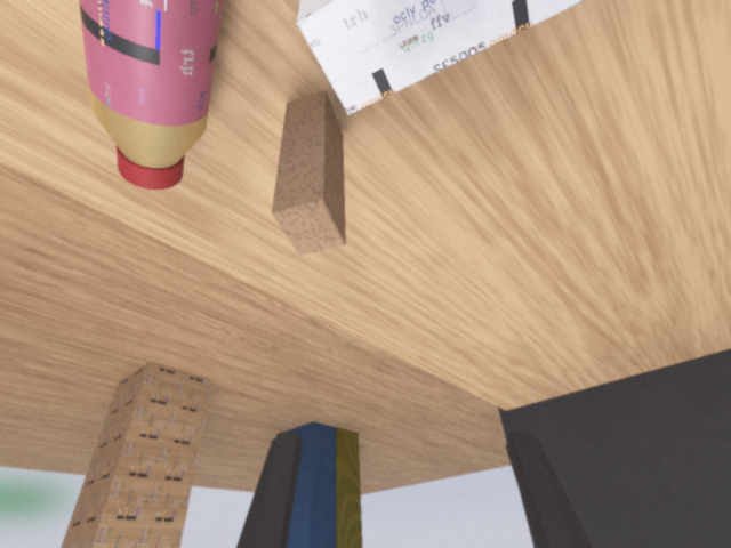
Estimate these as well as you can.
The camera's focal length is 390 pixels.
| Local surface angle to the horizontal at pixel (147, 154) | 27 deg |
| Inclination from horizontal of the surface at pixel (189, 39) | 43 deg |
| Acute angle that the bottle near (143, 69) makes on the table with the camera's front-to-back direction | 26 deg |
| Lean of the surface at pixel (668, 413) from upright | 0 deg |
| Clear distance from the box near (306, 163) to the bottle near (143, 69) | 1.3 inches |
